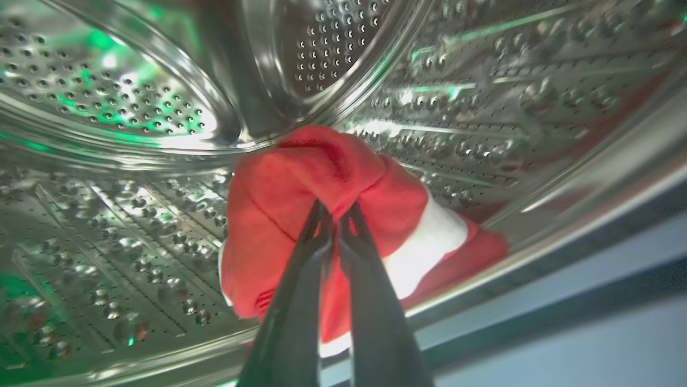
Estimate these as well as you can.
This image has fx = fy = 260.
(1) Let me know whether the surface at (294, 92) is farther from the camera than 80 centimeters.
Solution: no
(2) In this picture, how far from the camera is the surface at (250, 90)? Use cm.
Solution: 34.6
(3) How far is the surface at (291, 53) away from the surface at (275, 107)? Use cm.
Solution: 8.2
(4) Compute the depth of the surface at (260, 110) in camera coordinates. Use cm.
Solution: 37.3
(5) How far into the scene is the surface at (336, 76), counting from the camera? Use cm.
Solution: 36.2
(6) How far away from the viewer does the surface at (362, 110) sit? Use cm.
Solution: 36.9
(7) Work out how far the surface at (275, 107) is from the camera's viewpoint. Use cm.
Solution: 37.9
